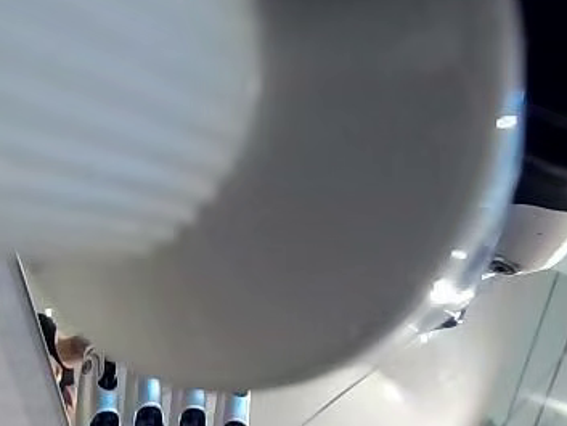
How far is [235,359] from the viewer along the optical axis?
6.7 centimetres

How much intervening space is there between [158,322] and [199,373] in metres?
0.02

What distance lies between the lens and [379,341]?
0.260 feet

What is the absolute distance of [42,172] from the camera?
0.04m

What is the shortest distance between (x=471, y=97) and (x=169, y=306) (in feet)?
0.14

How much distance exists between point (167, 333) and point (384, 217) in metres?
0.03

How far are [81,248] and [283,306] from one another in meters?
0.02

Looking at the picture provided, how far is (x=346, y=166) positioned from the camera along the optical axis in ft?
0.17

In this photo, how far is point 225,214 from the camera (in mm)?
51

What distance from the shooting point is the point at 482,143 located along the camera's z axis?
5.1 cm

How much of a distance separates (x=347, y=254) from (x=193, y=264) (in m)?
0.02

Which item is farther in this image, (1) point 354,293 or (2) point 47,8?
(1) point 354,293

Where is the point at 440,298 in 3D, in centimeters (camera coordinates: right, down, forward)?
(2.0, 1.1, 6.0)

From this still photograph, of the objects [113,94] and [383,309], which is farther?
[383,309]

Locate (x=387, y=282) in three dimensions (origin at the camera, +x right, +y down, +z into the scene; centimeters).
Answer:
(1.2, 0.8, 5.6)

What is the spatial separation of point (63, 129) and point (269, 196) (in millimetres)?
20

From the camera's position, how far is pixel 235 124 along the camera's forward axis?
0.05 metres

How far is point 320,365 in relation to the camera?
0.266 ft

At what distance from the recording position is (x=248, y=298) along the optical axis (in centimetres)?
5.7

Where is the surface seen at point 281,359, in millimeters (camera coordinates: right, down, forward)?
(0, 22, 72)
